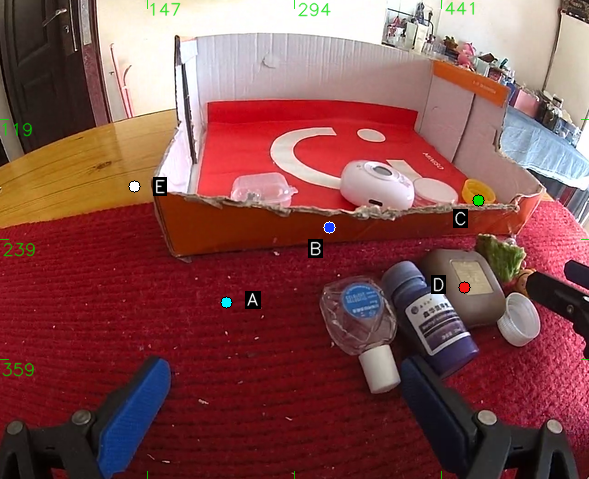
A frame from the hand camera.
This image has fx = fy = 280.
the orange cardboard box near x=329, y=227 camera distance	141 millimetres
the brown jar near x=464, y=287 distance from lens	129 millimetres
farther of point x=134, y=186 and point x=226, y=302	point x=134, y=186
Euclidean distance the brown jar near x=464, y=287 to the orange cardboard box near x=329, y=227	80 millimetres
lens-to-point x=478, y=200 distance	195 millimetres
